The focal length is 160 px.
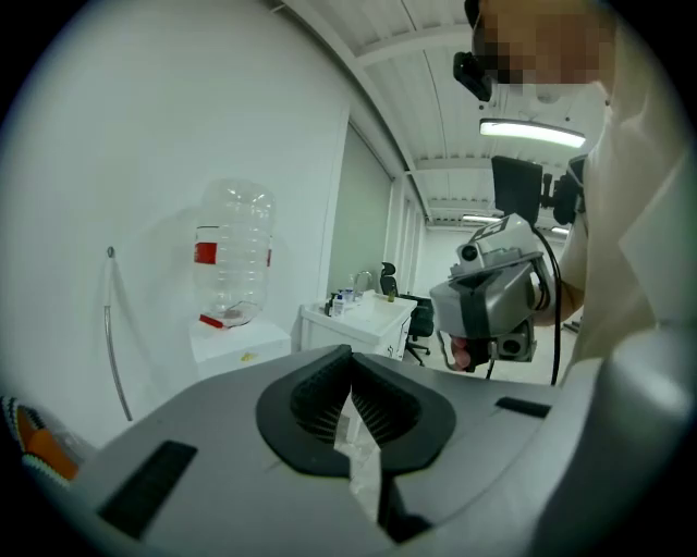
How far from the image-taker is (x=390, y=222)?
8.618ft

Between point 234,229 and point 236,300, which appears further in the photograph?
point 236,300

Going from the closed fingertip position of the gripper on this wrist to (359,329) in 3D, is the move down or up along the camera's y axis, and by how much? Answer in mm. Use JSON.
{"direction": "down", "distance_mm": 211}

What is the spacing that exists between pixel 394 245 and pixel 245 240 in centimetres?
244.8

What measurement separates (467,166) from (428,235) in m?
3.04

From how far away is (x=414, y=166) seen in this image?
2314 mm

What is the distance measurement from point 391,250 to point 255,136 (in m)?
2.38

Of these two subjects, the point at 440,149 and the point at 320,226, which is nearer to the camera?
the point at 320,226

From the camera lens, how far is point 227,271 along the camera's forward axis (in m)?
0.41

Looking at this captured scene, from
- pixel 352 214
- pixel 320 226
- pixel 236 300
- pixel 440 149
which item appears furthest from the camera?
pixel 440 149

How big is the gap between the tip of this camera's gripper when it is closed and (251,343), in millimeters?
460

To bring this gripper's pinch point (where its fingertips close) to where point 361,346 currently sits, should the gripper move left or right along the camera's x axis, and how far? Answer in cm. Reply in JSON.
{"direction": "right", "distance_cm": 5.1}

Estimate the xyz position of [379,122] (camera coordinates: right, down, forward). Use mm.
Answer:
(355, -1785, 1498)

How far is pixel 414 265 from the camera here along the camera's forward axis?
4.17 meters

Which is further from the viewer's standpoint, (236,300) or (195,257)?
(236,300)

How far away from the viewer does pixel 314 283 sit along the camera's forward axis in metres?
1.07

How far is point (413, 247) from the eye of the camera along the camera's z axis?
3770mm

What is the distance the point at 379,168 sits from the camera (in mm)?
2067

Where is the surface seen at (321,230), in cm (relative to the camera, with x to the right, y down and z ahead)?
(-18.1, -29.7, 106.1)

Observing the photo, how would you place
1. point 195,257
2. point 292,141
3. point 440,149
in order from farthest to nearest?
point 440,149 > point 292,141 > point 195,257

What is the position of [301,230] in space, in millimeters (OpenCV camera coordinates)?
(-277, -259, 913)

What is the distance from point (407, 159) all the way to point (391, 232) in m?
1.18

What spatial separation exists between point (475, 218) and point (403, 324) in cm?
407.1

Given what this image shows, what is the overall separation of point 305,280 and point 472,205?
4.47 metres

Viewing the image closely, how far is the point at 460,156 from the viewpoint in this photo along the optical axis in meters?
1.98

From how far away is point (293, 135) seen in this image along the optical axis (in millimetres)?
730

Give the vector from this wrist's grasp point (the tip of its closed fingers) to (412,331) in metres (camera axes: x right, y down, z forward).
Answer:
(0.768, 0.645, 1.787)
